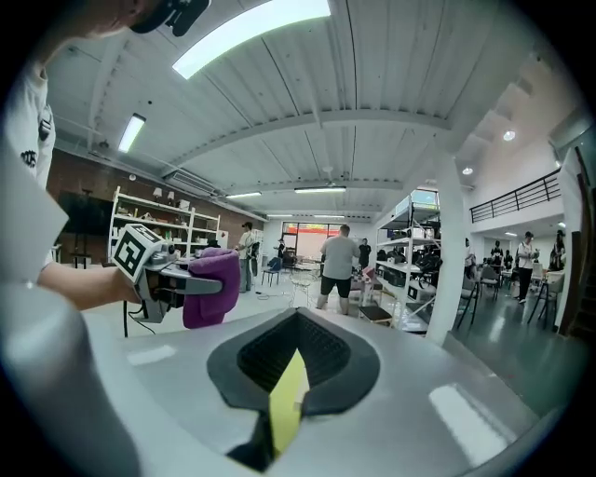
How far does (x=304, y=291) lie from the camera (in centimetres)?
350.9

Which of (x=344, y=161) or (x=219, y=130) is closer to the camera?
(x=219, y=130)

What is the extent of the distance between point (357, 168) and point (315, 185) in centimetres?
107.9

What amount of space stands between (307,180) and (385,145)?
1.912 meters

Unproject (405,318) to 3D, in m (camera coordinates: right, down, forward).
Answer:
(1.695, 1.274, 1.762)

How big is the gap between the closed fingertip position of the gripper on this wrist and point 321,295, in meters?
2.394

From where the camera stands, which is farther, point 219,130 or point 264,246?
point 264,246

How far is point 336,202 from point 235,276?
4.665 meters

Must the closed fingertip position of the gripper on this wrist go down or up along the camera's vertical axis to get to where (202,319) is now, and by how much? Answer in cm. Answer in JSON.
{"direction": "down", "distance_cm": 8.1}

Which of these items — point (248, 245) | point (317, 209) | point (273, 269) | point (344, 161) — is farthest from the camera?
point (317, 209)

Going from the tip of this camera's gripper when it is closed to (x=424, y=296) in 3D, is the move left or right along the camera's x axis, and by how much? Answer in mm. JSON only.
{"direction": "right", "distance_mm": 1615}

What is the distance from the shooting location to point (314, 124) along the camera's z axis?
1407mm

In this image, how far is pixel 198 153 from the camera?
1985 millimetres

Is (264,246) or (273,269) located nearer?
(273,269)

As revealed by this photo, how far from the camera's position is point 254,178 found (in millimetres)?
3313

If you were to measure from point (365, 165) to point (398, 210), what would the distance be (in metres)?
4.586

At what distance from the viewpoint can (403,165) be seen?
83.09 inches

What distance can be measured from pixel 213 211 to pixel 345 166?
4.325 meters

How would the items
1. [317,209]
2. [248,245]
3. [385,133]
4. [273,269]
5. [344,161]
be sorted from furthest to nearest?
[317,209] → [273,269] → [248,245] → [344,161] → [385,133]

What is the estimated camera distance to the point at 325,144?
182.1cm

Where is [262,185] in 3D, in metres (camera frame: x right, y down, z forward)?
(-1.033, -1.455, 3.678)

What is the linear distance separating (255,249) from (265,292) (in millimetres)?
1072

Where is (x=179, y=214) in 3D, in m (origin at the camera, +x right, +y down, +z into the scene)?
(-3.337, -0.662, 3.183)

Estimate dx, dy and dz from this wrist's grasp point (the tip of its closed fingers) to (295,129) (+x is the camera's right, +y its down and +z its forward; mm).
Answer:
(-42, -1426, 1397)

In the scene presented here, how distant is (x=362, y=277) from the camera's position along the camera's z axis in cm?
232.7

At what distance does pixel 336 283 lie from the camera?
2217 mm

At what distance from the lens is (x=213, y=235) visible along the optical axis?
4041 millimetres
